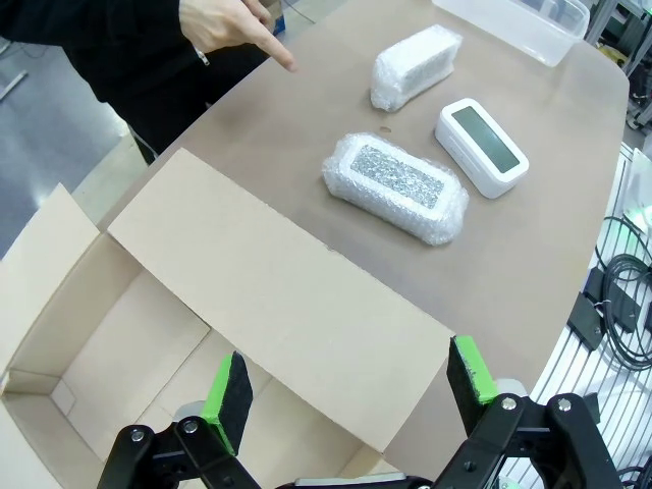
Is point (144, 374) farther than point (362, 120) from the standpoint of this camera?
No

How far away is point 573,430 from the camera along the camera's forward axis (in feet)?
0.25

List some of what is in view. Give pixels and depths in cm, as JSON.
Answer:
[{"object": "open cardboard box", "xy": [276, 305], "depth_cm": 28.1}]

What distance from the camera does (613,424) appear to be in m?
0.45

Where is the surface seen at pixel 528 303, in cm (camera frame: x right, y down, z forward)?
(23.0, 5.0, 38.7)

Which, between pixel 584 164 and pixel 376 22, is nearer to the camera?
pixel 584 164

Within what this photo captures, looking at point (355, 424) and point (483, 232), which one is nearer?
point (355, 424)

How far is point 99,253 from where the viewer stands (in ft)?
1.14

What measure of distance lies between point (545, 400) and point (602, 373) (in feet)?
0.42

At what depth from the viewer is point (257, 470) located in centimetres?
35.6

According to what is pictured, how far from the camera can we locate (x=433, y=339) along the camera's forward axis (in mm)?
275

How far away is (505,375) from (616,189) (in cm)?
54.6

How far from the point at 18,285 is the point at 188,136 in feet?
0.92

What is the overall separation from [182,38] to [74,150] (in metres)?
1.31

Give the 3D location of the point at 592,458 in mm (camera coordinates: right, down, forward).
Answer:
(63, 48, 64)

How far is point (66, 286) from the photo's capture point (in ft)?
1.07

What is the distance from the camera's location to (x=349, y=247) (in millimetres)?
394

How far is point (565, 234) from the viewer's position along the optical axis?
0.42m
